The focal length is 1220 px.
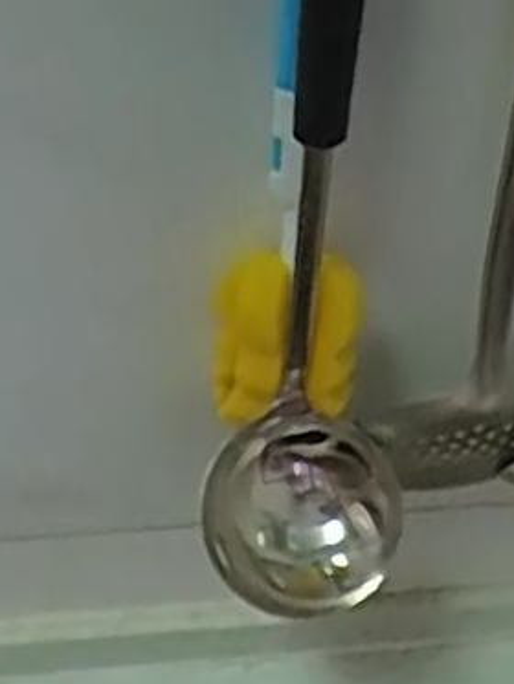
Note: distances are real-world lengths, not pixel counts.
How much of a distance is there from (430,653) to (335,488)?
0.224 metres

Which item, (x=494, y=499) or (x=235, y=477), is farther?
(x=494, y=499)

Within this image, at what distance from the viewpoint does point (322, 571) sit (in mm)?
499

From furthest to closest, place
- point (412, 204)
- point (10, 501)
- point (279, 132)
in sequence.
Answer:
1. point (10, 501)
2. point (412, 204)
3. point (279, 132)

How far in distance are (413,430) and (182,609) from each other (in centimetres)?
20.8

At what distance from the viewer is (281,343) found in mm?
487

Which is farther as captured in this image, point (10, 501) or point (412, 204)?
point (10, 501)

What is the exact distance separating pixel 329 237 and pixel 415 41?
77 millimetres

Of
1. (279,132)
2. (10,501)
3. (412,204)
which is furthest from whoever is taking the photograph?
(10,501)

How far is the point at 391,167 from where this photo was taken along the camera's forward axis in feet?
1.575

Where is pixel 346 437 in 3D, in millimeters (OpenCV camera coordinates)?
(37, 40, 511)

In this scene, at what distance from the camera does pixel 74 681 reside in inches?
25.84

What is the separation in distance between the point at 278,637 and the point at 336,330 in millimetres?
261

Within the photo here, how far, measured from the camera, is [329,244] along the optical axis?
0.466 metres

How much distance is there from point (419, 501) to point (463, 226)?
0.163 metres

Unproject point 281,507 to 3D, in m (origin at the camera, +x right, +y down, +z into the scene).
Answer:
(0.010, 0.070, 0.514)

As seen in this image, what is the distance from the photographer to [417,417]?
20.32 inches

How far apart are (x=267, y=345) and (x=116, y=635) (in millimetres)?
246

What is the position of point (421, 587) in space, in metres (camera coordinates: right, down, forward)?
(0.090, 0.135, 0.671)

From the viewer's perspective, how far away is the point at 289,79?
42.7cm

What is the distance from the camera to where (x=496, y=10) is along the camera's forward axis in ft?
1.526

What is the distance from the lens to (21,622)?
2.111 feet
